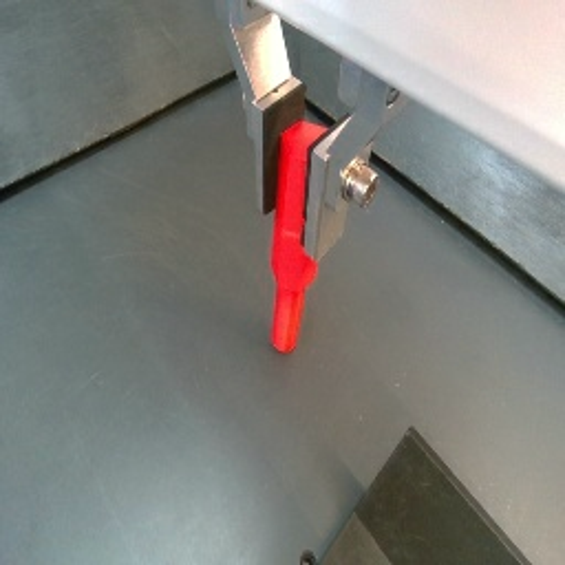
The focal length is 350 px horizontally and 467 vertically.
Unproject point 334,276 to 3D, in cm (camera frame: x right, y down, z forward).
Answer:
(3.9, -0.4, 23.3)

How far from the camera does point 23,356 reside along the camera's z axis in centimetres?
19.3

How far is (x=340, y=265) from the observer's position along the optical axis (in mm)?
238

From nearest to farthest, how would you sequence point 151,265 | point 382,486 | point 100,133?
point 382,486 < point 151,265 < point 100,133

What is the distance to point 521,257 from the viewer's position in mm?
235

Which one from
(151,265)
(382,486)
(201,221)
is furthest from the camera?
(201,221)

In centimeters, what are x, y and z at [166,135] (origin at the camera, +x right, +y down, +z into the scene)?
(-9.4, -9.7, 29.7)

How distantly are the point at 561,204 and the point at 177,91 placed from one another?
30.4 centimetres

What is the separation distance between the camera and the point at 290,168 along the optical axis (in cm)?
14.0

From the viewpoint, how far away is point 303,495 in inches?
6.59

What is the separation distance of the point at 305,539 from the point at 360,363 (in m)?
0.079

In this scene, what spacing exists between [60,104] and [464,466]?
0.326 m

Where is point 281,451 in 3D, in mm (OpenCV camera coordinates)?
(3, 64, 177)

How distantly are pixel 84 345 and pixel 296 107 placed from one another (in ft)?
0.509

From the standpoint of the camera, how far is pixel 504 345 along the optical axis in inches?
8.44

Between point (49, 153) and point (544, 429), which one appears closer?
point (544, 429)

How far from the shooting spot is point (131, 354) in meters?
0.197

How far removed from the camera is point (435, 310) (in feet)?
0.737

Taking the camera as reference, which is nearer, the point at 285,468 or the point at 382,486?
the point at 382,486

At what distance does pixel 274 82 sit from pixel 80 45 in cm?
22.0

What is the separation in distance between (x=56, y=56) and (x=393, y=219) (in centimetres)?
27.2

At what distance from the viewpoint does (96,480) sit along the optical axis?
16.5 centimetres

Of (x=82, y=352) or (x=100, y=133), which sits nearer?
(x=82, y=352)
